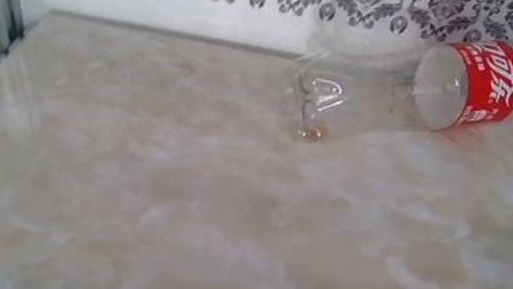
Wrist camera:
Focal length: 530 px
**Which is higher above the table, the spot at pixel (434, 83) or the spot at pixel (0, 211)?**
The spot at pixel (434, 83)

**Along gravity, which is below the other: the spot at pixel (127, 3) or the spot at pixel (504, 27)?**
The spot at pixel (127, 3)

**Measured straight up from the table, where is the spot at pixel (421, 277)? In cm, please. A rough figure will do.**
0 cm

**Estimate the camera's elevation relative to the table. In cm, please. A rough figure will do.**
25 cm

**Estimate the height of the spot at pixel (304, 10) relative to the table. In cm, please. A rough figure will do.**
4 cm

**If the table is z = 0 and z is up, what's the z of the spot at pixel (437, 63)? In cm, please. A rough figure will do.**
5 cm

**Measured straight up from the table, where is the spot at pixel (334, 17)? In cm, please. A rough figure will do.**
4 cm

